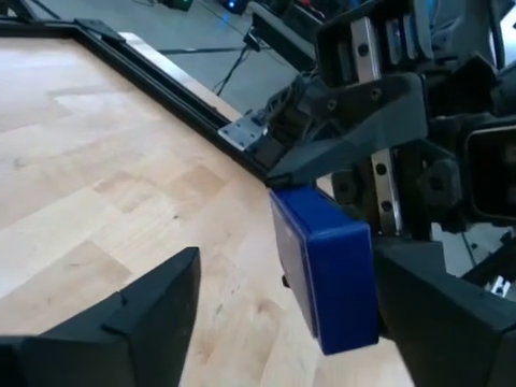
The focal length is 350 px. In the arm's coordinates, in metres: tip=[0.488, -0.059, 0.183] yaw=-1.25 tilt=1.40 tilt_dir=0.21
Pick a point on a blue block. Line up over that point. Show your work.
Blue block: pixel (325, 240)
Where the gripper would land: (284, 257)
Offset right in the image ≈ -0.004 m
Offset up in the image ≈ -0.016 m, after correcting for the viewing angle (in raw pixels, the point is above the landing spot)
Image right, in the arm's axes = (cos(yaw), sin(yaw)) = (cos(-1.25), sin(-1.25)) = (0.315, -0.949)
Image up, in the arm's axes = (-sin(yaw), cos(yaw)) = (0.949, 0.315)
Move = offset right × image right + offset up × image up = -0.004 × (0.315, -0.949) + (-0.016) × (0.949, 0.315) = (-0.016, -0.001) m
Goal = tip + move = (0.488, -0.059) + (-0.016, -0.001) = (0.472, -0.060) m
Distance to move = √((-0.016)² + (-0.001)²) = 0.016 m
Lined up before the move (within 0.02 m)? 0.016 < 0.02, so yes
